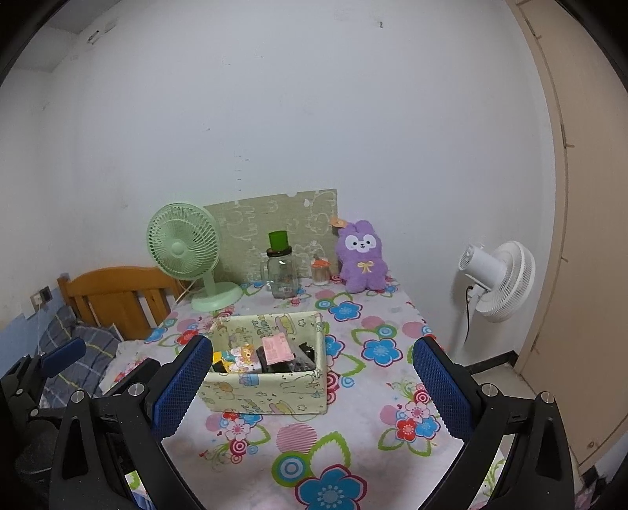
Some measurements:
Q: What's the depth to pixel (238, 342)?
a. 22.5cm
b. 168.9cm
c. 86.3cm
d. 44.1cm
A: d.
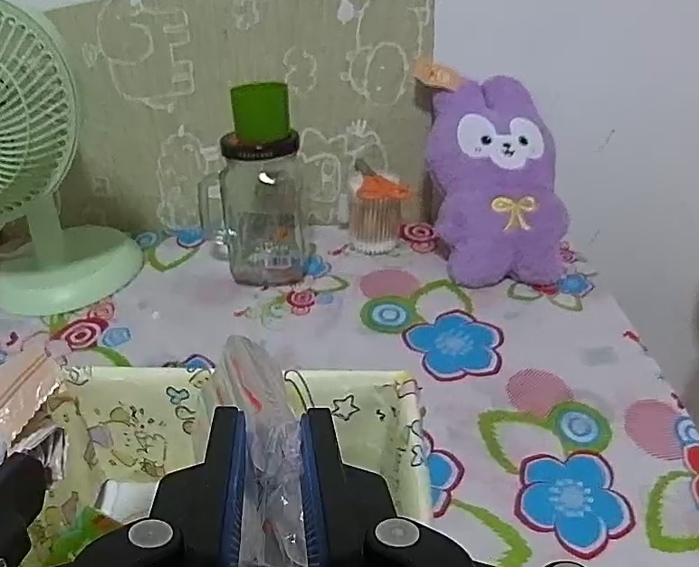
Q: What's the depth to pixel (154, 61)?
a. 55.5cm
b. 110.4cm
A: a.
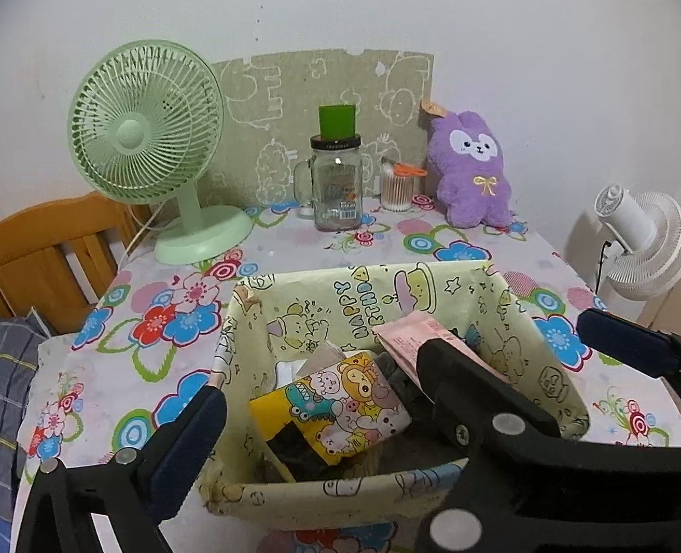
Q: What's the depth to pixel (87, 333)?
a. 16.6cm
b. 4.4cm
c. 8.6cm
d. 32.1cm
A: d.
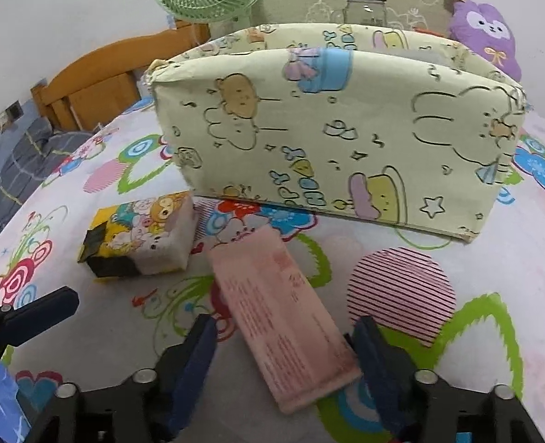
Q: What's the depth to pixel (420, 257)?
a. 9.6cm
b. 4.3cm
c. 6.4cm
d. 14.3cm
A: d.
